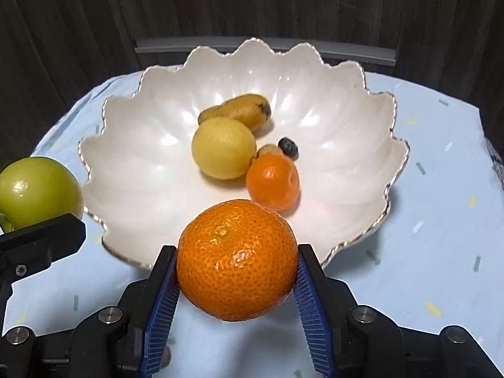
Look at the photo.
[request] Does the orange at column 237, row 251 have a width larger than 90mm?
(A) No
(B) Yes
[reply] A
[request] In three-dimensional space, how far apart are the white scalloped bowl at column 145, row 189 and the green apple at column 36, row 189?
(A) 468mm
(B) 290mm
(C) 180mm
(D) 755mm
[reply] C
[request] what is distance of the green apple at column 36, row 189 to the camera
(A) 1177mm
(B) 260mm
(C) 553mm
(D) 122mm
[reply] D
